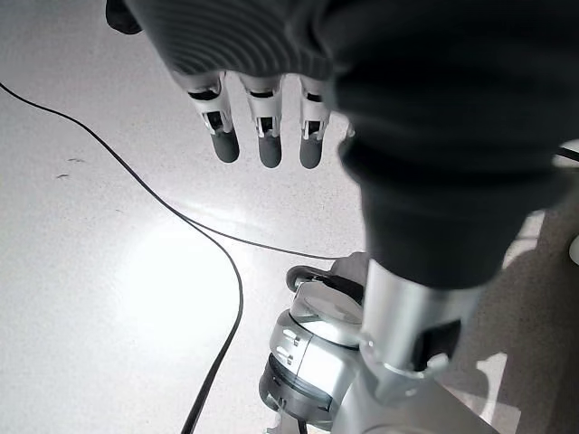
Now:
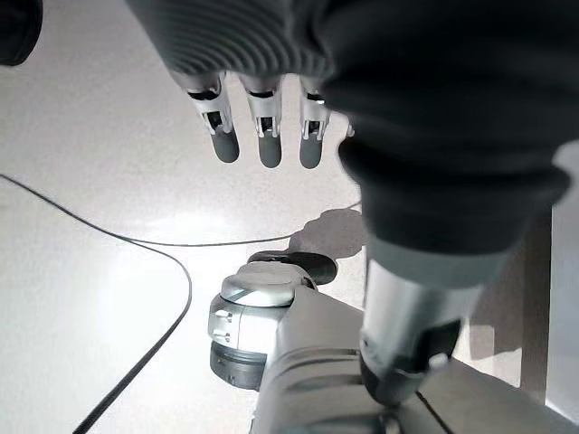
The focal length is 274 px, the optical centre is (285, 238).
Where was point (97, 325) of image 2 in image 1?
[132, 291]
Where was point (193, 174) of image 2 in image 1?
[261, 174]
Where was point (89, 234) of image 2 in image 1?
[150, 204]
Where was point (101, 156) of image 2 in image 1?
[182, 137]
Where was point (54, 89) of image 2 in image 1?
[158, 66]
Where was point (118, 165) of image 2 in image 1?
[195, 149]
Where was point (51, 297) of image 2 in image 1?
[99, 252]
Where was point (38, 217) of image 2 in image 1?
[110, 176]
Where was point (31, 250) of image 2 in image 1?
[94, 205]
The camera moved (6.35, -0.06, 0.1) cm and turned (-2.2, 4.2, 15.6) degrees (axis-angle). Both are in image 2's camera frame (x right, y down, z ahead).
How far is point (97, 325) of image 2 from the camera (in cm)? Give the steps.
Same point in image 1: (132, 291)
Lens distortion: small
Without the rotation = (132, 291) rotated by (2.2, -4.2, -15.6) degrees = (126, 325)
Shift in x = 126 - 97 = 29 px
Pixels from centre = 126 - 285 = -159 px
Depth = (focal length · move right - pixels from centre · move ahead) / shift = (274 · 6.35 - (-159) · 0.1) / 29 = (1739.9 - (-15.9)) / 29 = 1755.8 / 29 = 60.5 cm
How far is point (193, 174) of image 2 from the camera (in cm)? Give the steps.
Same point in image 1: (261, 174)
Lens distortion: small
Without the rotation = (261, 174) rotated by (2.2, -4.2, -15.6) degrees = (222, 174)
Shift in x = 222 - 193 = 29 px
Pixels from centre = 222 - 285 = -63 px
Depth = (focal length · move right - pixels from centre · move ahead) / shift = (274 · 6.35 - (-63) · 0.1) / 29 = (1739.9 - (-6.3)) / 29 = 1746.2 / 29 = 60.2 cm
